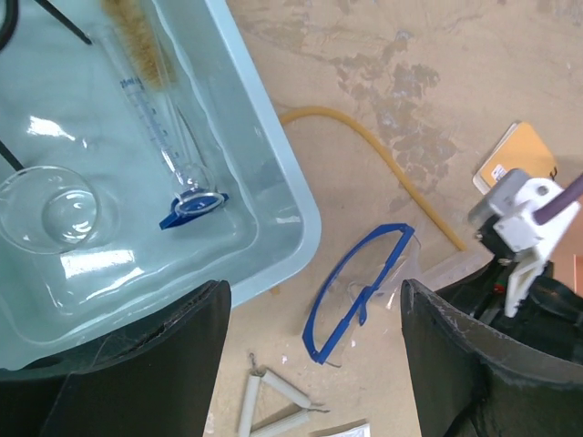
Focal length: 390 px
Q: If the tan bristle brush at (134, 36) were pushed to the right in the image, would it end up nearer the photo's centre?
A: yes
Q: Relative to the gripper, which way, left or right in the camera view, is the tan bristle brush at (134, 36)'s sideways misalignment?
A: left
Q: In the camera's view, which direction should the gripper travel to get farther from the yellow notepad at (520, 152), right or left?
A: left
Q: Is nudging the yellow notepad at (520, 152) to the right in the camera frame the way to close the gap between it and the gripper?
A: no
